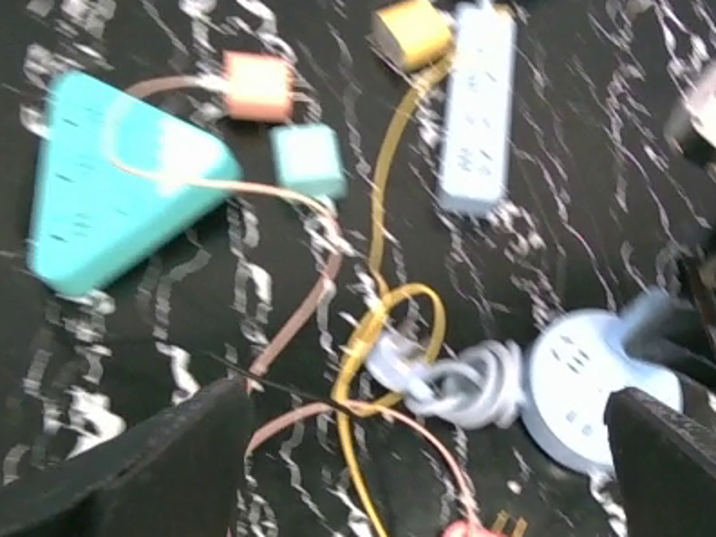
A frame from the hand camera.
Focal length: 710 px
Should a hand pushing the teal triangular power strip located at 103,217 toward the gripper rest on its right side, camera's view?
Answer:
No
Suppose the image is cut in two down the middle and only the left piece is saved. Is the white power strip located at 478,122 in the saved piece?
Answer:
No
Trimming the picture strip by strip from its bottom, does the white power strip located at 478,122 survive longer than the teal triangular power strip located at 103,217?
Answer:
Yes
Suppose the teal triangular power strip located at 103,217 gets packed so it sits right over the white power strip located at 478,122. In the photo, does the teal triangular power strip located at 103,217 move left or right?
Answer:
Right
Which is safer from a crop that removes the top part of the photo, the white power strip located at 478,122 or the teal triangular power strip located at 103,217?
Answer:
The teal triangular power strip
